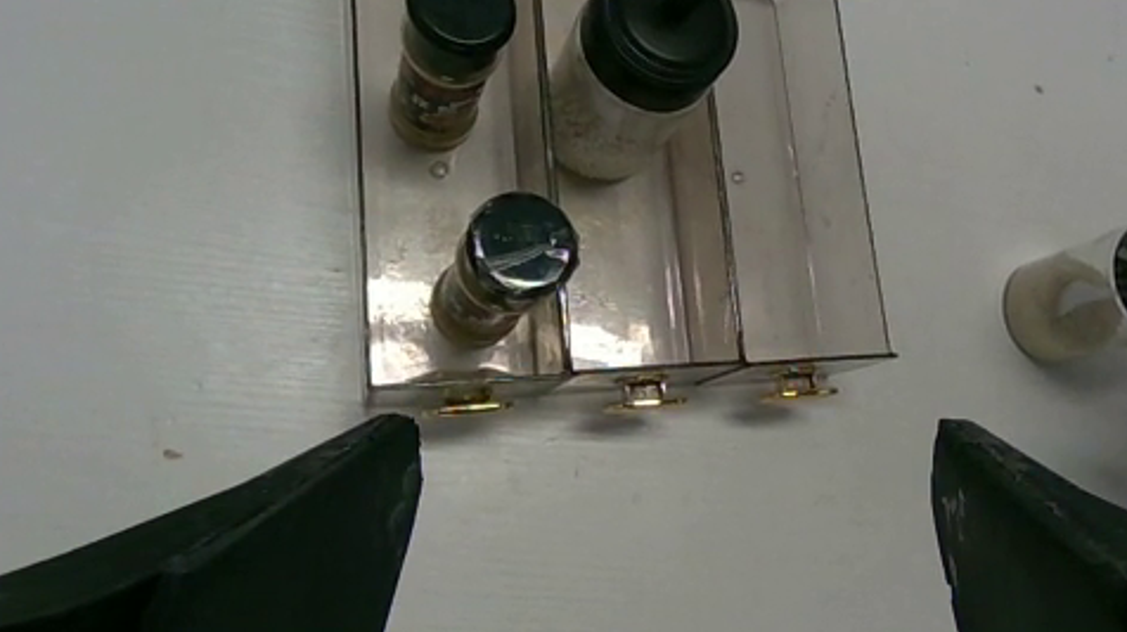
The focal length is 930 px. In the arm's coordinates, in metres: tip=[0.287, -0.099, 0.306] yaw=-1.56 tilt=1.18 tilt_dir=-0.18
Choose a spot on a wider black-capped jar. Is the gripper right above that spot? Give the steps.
Wider black-capped jar: at (645, 62)
Spot straight below the gripper: (423, 525)
Error right in the image ≈ 0.055 m
Error up in the image ≈ 0.174 m
Image right, in the arm's axes = (cos(yaw), sin(yaw)) = (cos(-1.56), sin(-1.56)) = (0.011, -1.000)
Image up, in the arm's axes = (-sin(yaw), cos(yaw)) = (1.000, 0.011)
Move = error right × image right + error up × image up = 0.055 × (0.011, -1.000) + 0.174 × (1.000, 0.011) = (0.175, -0.053) m
Target = tip + move = (0.287, -0.099) + (0.175, -0.053) = (0.462, -0.152) m
Distance to move = √(0.175² + (-0.053)²) = 0.183 m
Lined up (within 0.02 m)? 0.183 ≥ 0.02, so no
